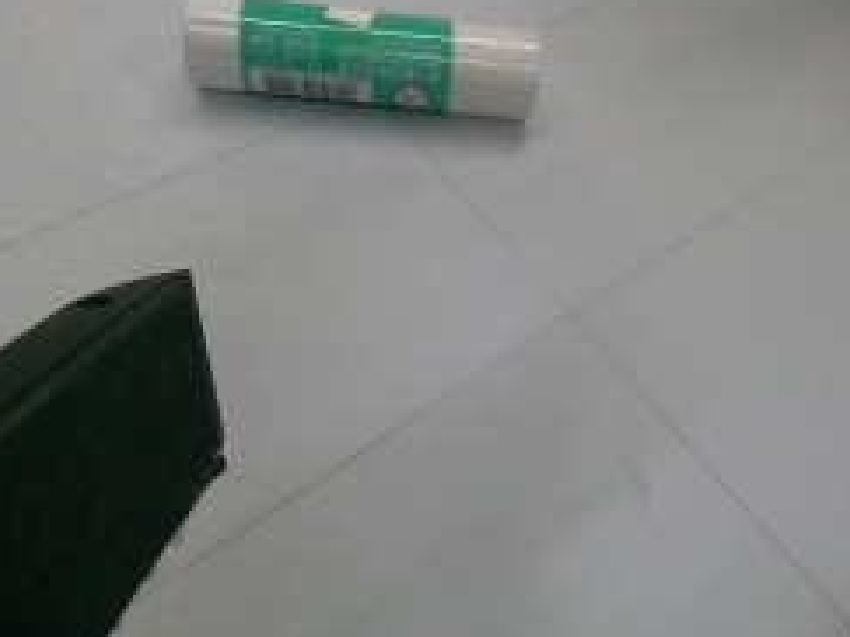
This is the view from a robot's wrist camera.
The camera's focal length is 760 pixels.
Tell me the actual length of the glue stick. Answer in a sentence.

That's around 3.7 in.

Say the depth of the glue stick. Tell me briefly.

Close to 8.0 in.

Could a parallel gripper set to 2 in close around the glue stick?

yep

